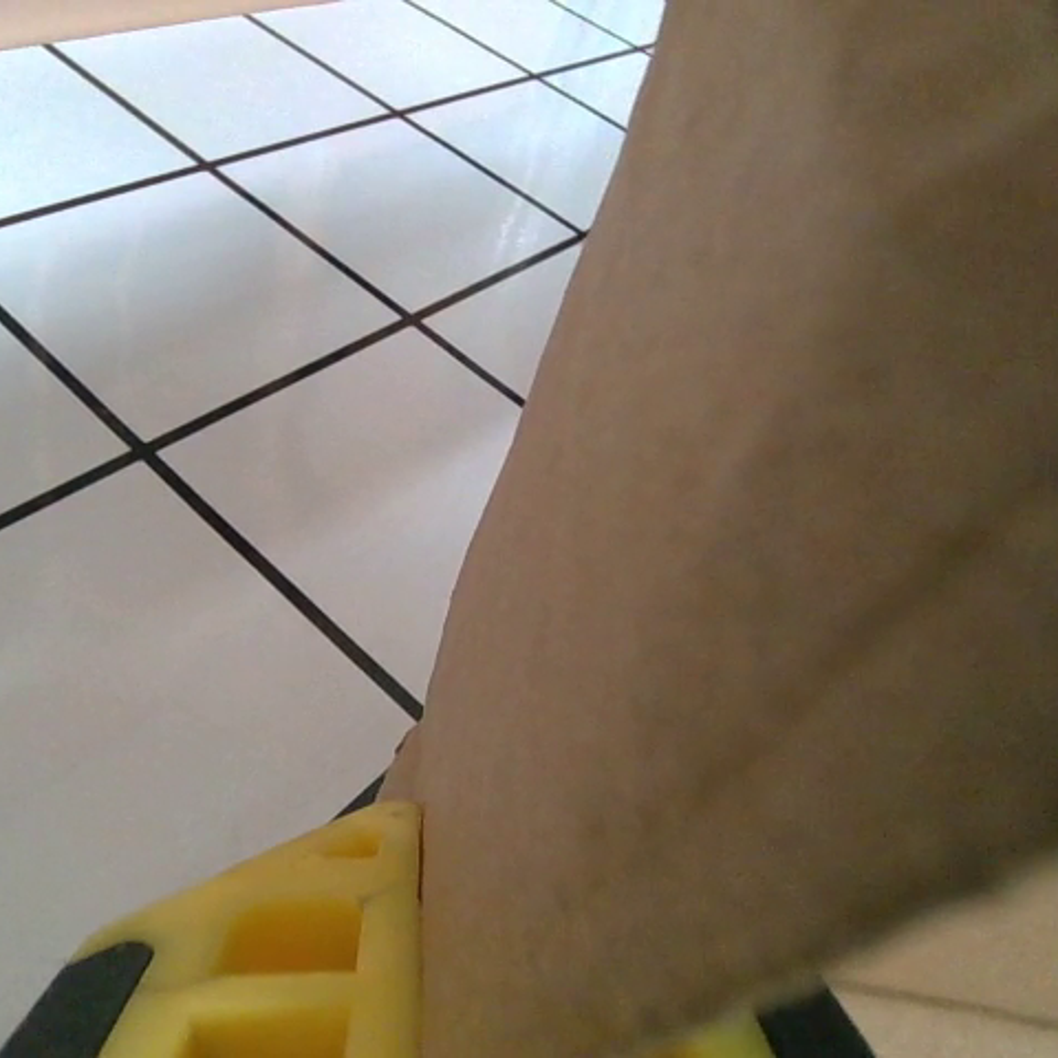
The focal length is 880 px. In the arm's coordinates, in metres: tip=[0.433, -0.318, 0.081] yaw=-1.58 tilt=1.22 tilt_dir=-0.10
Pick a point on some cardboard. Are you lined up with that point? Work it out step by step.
Cardboard: at (776, 688)
Going straight down, the gripper lands at: (425, 851)
Offset right in the picture ≈ 0.006 m
Offset up in the picture ≈ -0.014 m, ignoring height (the point only appears above the landing spot because of the viewpoint)
Picture right, in the arm's axes = (cos(yaw), sin(yaw)) = (cos(-1.58), sin(-1.58)) = (-0.009, -1.000)
Picture up, in the arm's axes = (-sin(yaw), cos(yaw)) = (1.000, -0.009)
Move = offset right · picture right + offset up · picture up = 0.006 · (-0.009, -1.000) + (-0.014) · (1.000, -0.009) = (-0.014, -0.006) m
Goal = tip + move = (0.433, -0.318) + (-0.014, -0.006) = (0.419, -0.324) m
Length of the move = √((-0.014)² + (-0.006)²) = 0.015 m
Lined up (within 0.02 m)? 0.015 < 0.02, so yes
